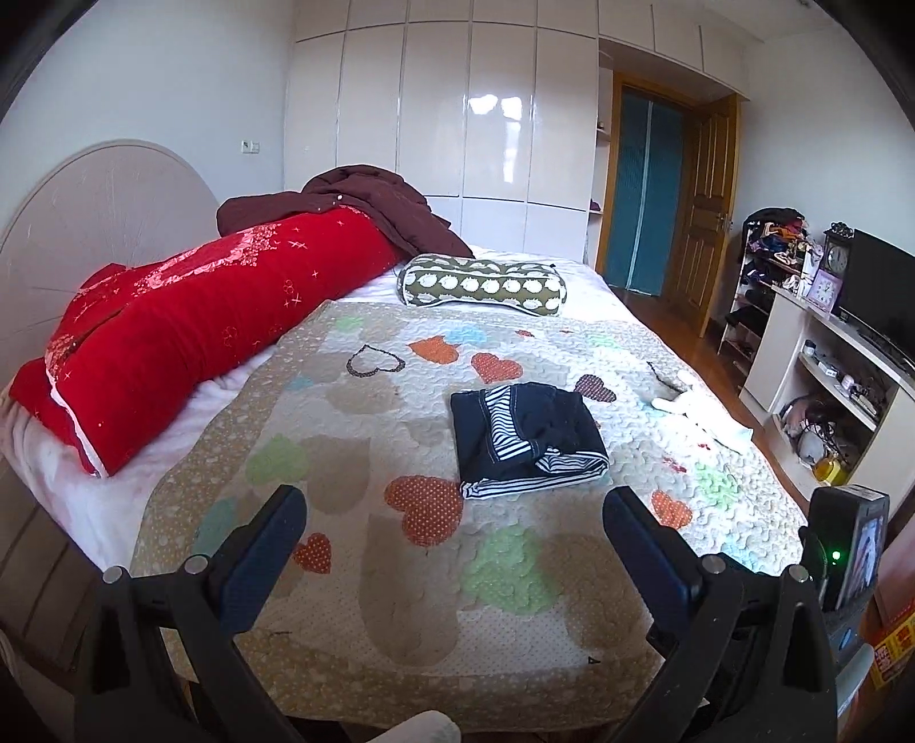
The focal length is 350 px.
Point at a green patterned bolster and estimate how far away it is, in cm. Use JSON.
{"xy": [482, 287], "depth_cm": 82.7}
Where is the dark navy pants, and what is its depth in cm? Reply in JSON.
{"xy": [525, 438], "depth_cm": 37.8}
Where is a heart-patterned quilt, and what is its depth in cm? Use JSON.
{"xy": [355, 549], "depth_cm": 30.0}
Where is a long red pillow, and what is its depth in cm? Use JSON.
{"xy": [189, 325], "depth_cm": 42.9}
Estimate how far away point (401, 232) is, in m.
0.994
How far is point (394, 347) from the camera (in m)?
0.659
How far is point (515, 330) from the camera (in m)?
0.740
